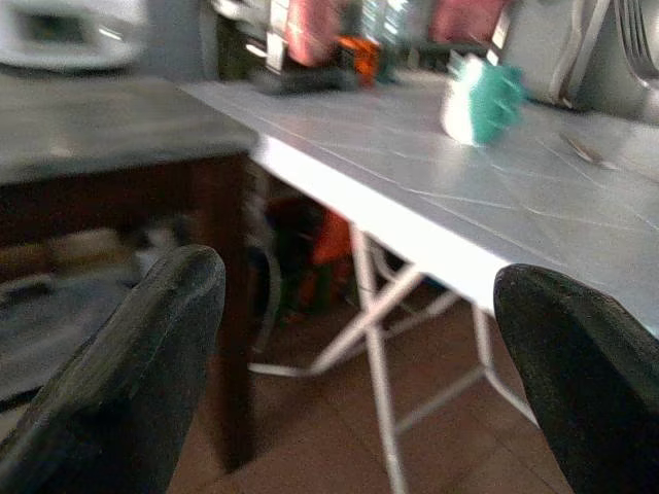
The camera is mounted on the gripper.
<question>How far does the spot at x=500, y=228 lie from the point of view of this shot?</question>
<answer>0.312 m</answer>
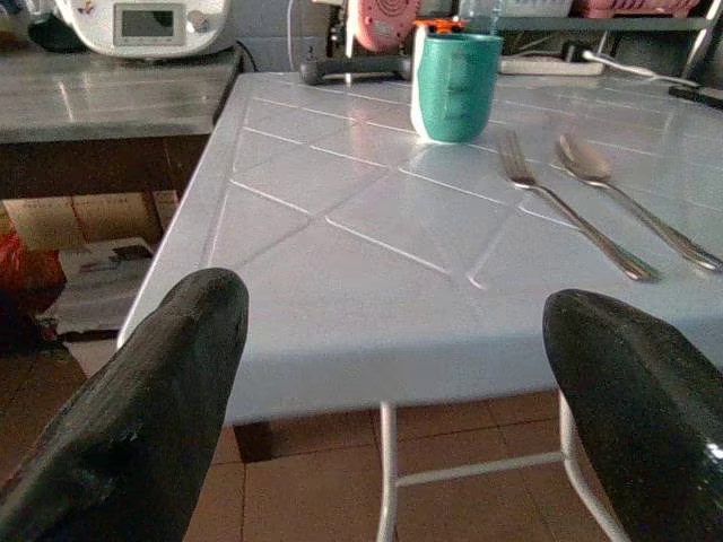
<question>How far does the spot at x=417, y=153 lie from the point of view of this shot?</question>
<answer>0.421 m</answer>
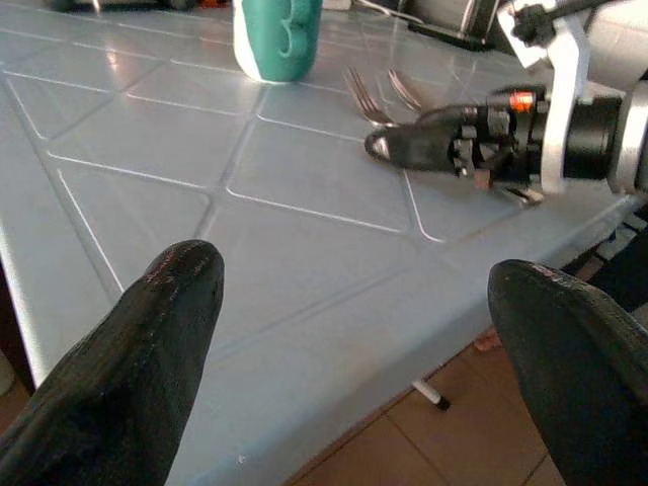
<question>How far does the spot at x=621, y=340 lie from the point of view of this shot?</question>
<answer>0.065 m</answer>
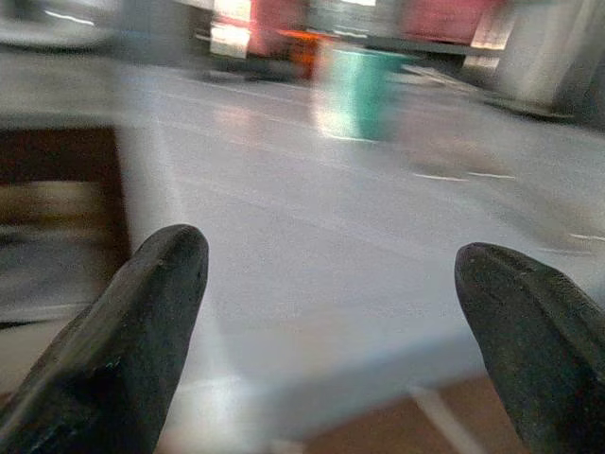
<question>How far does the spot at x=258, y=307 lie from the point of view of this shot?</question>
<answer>0.187 m</answer>
